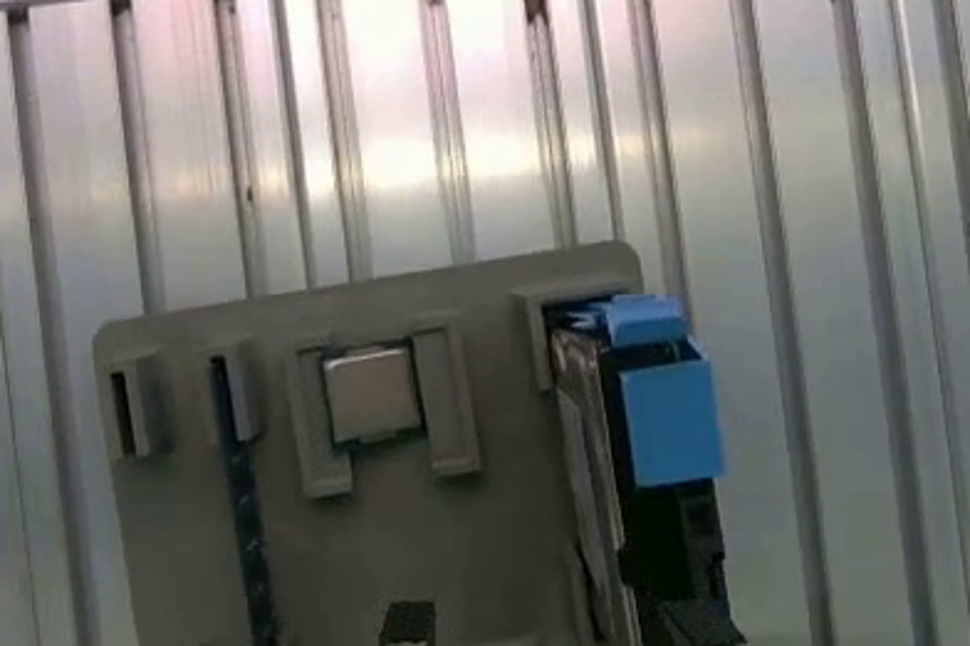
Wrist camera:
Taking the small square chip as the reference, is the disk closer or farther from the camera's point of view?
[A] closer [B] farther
[A]

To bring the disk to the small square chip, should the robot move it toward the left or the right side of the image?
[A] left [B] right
[A]

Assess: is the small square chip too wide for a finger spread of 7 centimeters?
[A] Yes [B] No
[B]

